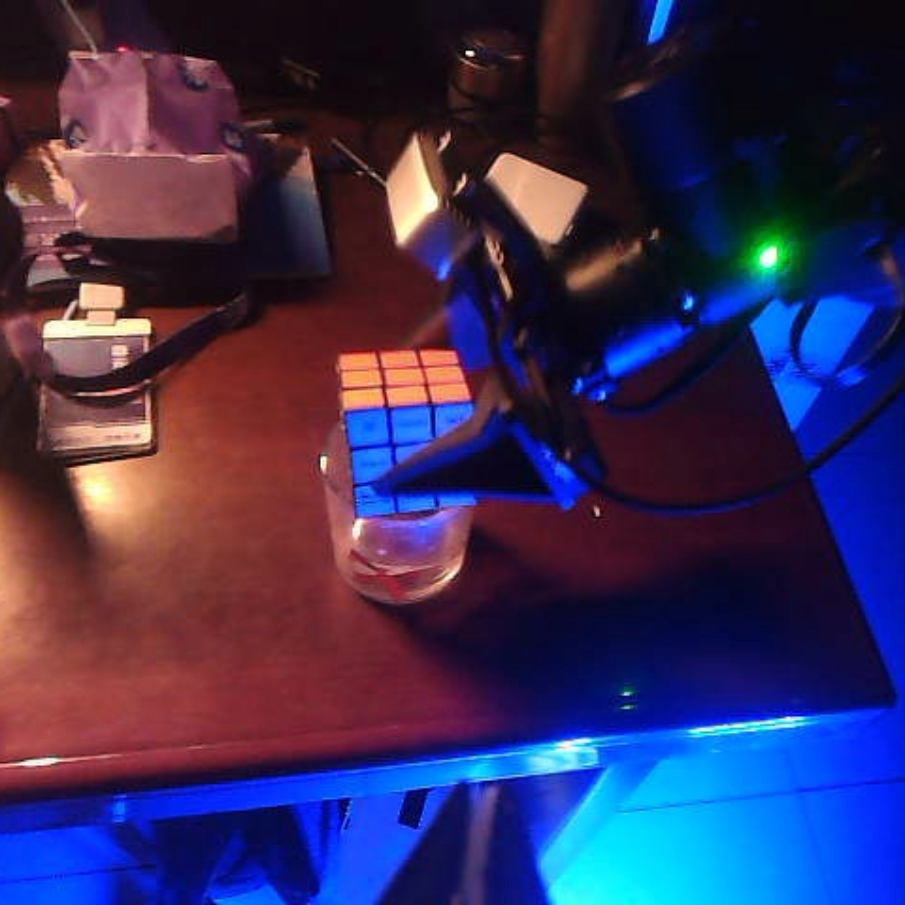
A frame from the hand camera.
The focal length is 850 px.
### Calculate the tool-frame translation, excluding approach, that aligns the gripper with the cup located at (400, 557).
7.8 cm left and 18.1 cm down.

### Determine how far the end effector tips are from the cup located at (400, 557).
35.5 cm.

